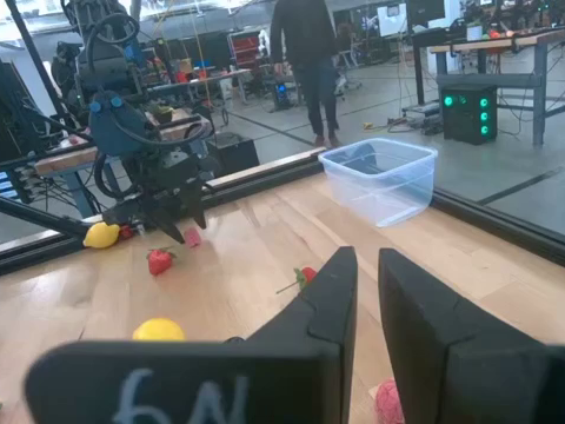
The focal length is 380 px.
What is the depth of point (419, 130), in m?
3.903
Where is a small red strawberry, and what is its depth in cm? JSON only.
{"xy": [159, 257], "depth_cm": 55.5}
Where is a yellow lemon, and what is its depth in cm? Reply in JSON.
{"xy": [159, 329], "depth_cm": 36.9}
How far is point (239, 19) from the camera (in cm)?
414.3
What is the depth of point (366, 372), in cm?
32.3
